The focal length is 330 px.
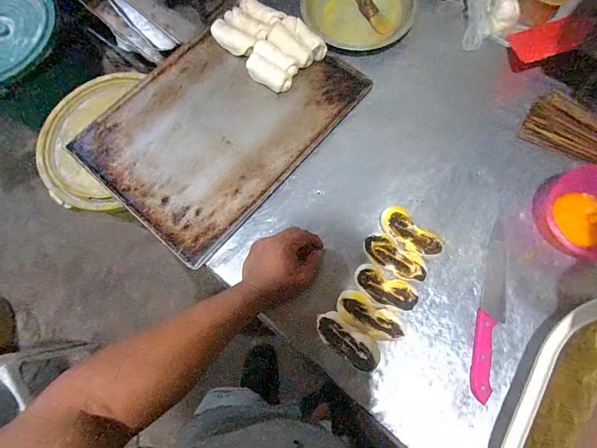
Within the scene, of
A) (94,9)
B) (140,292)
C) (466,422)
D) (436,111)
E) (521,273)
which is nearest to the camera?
(466,422)

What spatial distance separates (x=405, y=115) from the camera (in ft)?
1.897

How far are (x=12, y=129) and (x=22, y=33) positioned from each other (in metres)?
0.521

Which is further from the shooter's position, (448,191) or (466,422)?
(448,191)

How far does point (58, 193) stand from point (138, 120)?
1.947 feet

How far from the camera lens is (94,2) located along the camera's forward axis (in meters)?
0.764

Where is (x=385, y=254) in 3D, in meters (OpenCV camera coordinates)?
(0.131, 0.046, 0.491)

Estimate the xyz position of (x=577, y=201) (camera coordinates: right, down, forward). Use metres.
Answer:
(0.433, -0.035, 0.508)

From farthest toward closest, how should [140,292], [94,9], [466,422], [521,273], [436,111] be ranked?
1. [140,292]
2. [94,9]
3. [436,111]
4. [521,273]
5. [466,422]

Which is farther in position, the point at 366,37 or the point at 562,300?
the point at 366,37

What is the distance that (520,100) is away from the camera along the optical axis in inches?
22.56

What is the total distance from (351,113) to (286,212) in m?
0.216

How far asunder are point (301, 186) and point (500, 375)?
1.316 ft

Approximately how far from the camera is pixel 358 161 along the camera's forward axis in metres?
0.565

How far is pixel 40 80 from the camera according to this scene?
1.245m

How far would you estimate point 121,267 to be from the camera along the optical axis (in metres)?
1.418

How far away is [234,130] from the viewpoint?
577 millimetres

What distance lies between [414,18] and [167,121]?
19.54 inches

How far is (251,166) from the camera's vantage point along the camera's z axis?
55.7 cm

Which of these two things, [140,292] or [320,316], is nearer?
[320,316]

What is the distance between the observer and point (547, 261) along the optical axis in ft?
1.657

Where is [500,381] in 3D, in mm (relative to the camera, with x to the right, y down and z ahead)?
(280, 218, 455)

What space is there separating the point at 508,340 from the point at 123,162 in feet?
2.202
